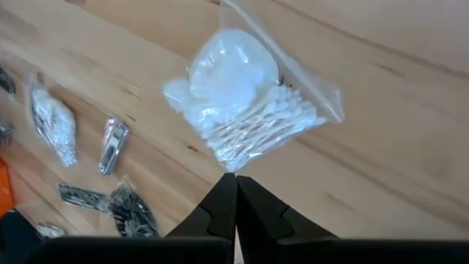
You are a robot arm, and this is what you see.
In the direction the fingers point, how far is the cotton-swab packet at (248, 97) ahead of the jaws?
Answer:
2.6 in
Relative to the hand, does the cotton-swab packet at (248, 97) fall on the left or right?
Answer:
Right
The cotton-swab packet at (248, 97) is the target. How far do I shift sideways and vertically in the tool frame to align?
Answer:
Right by 0.5 in, up by 0.9 in
